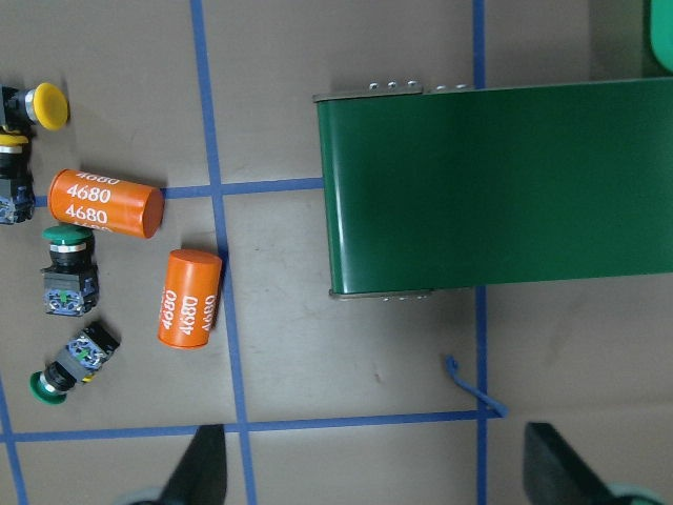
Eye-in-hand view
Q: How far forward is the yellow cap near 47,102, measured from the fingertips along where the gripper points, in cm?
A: 26.3
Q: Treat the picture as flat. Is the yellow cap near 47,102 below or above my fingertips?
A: above
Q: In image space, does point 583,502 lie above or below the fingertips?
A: below
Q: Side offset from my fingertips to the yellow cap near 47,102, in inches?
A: left 10.1
